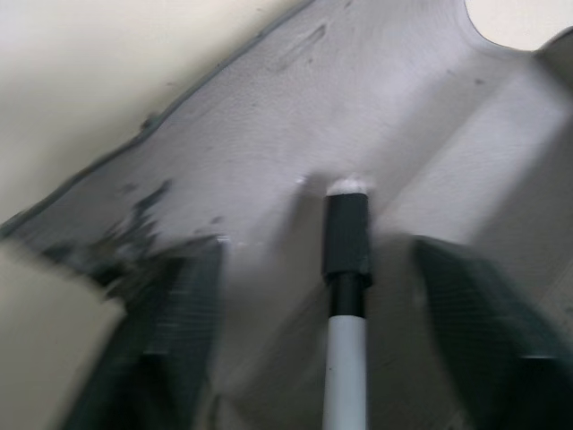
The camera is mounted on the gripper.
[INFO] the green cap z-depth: not in the image
